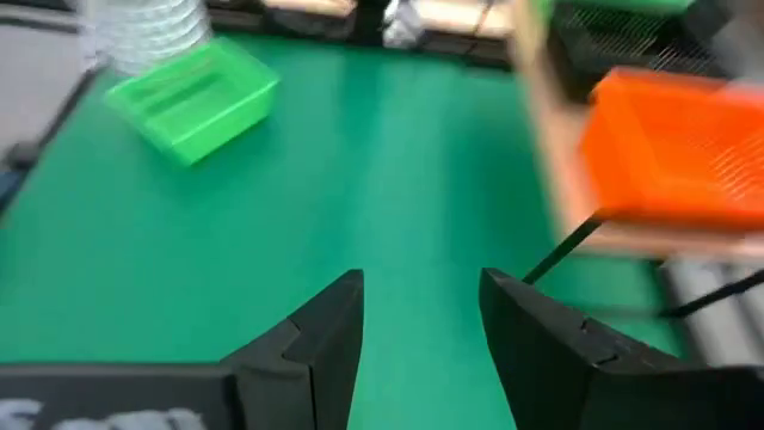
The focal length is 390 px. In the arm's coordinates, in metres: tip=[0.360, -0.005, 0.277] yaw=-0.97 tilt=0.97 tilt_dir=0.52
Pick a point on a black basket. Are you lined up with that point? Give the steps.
Black basket: at (603, 36)
Spot straight below the gripper: (360, 419)
Gap right in the image: about 0.226 m
Gap up in the image: about 0.335 m
Image right, in the arm's axes = (cos(yaw), sin(yaw)) = (cos(-0.97), sin(-0.97)) = (0.565, -0.825)
Image up, in the arm's axes = (-sin(yaw), cos(yaw)) = (0.825, 0.565)
Move = gap right * image right + gap up * image up = 0.226 * (0.565, -0.825) + 0.335 * (0.825, 0.565) = (0.404, 0.003) m
Goal = tip + move = (0.360, -0.005) + (0.404, 0.003) = (0.764, -0.002) m
Length of the move = sqrt(0.404^2 + 0.003^2) = 0.404 m
Lined up (within 0.02 m)? 0.404 >= 0.02, so no
